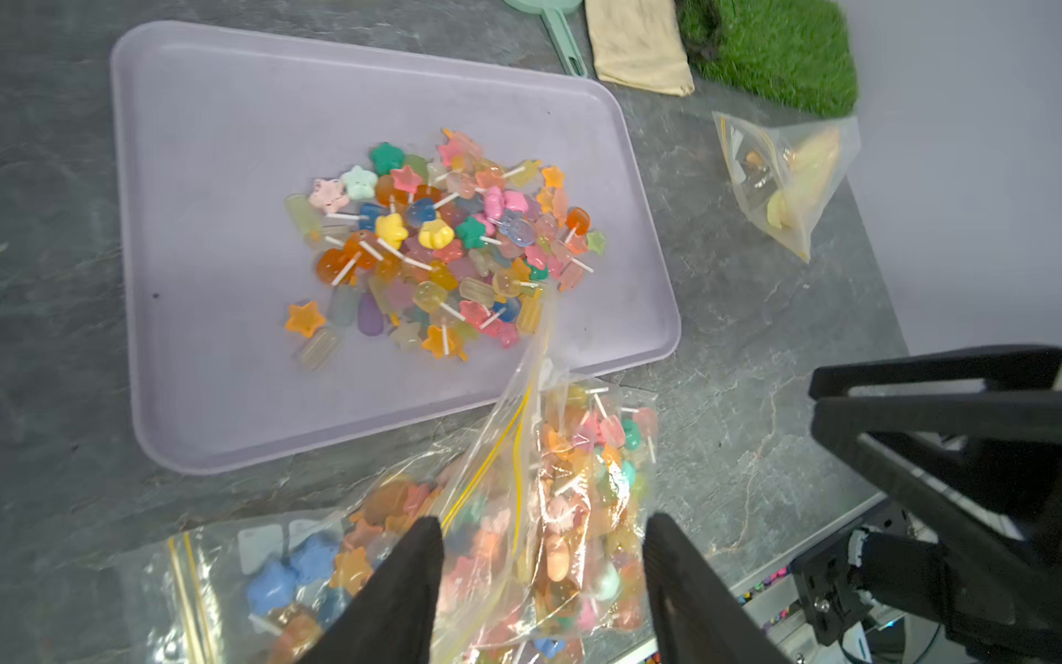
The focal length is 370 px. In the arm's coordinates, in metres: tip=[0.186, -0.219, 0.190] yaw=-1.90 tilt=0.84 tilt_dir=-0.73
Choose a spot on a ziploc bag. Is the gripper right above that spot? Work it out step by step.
Ziploc bag: at (787, 164)
Going straight down, the gripper lands at: (430, 481)
Gap right in the image ≈ 0.316 m
Gap up in the image ≈ 0.274 m
Image right, in the arm's axes = (cos(yaw), sin(yaw)) = (cos(-1.90), sin(-1.90)) = (-0.323, -0.946)
Image up, in the arm's axes = (-sin(yaw), cos(yaw)) = (0.946, -0.323)
Move = gap right · image right + gap up · image up = 0.316 · (-0.323, -0.946) + 0.274 · (0.946, -0.323) = (0.157, -0.387) m
Goal = tip + move = (0.186, -0.219) + (0.157, -0.387) = (0.343, -0.606) m
Distance to move = √(0.157² + (-0.387)²) = 0.418 m
Lined up (within 0.02 m)? 0.418 ≥ 0.02, so no
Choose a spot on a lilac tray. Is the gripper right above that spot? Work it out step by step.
Lilac tray: at (245, 114)
Going straight down, the gripper lands at: (430, 481)
Gap right in the image ≈ -0.140 m
Gap up in the image ≈ 0.222 m
Image right, in the arm's axes = (cos(yaw), sin(yaw)) = (cos(-1.90), sin(-1.90)) = (-0.323, -0.946)
Image up, in the arm's axes = (-sin(yaw), cos(yaw)) = (0.946, -0.323)
Move = gap right · image right + gap up · image up = -0.140 · (-0.323, -0.946) + 0.222 · (0.946, -0.323) = (0.255, 0.061) m
Goal = tip + move = (0.186, -0.219) + (0.255, 0.061) = (0.441, -0.158) m
Distance to move = √(0.255² + 0.061²) = 0.262 m
Lined up (within 0.02 m)? 0.262 ≥ 0.02, so no
